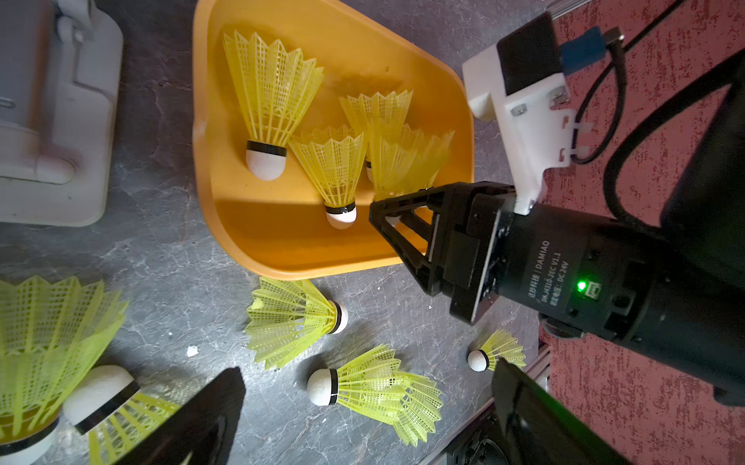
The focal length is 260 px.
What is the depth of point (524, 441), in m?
0.081
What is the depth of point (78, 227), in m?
0.144
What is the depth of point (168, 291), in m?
0.170
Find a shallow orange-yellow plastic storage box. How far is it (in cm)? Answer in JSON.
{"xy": [267, 223], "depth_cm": 20.5}
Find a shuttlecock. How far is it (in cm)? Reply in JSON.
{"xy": [278, 80], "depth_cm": 15.9}
